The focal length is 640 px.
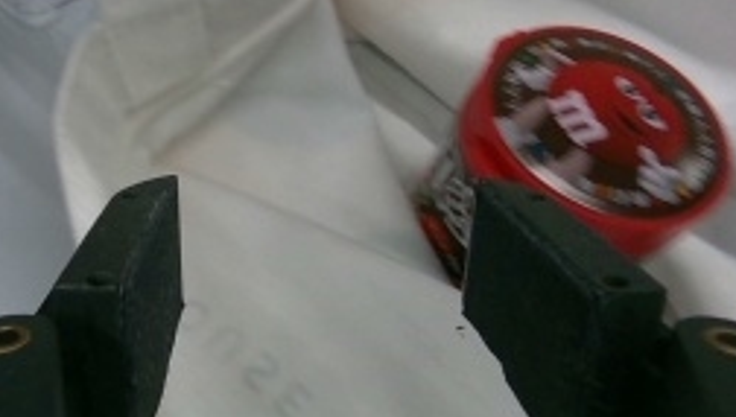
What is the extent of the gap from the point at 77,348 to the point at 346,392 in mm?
95

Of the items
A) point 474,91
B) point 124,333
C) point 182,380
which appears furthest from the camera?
point 474,91

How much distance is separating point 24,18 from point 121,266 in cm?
20.9

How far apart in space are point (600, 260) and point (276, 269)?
0.103 m

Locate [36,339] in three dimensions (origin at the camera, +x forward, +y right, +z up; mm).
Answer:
(64, -35, -14)

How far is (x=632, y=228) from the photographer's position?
0.153m

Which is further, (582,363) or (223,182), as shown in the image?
(223,182)

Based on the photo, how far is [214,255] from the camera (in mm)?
172

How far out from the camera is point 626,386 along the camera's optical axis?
0.078 meters

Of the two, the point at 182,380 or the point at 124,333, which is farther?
the point at 182,380

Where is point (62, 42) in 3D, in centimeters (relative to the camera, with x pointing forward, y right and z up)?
(23.0, -11.9, 6.5)

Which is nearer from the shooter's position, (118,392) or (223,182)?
(118,392)

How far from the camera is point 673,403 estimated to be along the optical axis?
2.81 inches

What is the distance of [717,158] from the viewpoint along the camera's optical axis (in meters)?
0.168

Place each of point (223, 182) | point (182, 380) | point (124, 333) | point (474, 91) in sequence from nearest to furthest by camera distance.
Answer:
point (124, 333) < point (182, 380) < point (474, 91) < point (223, 182)

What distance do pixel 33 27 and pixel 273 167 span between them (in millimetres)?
122

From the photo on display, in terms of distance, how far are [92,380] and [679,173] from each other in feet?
0.464

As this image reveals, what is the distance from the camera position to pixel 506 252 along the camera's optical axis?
0.094 meters

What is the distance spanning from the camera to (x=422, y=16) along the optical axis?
0.229 meters

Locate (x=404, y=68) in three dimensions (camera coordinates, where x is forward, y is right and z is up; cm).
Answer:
(23.7, 1.3, 5.2)

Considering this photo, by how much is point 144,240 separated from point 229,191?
107 millimetres

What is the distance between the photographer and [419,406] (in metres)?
0.157

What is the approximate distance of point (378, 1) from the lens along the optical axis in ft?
0.766
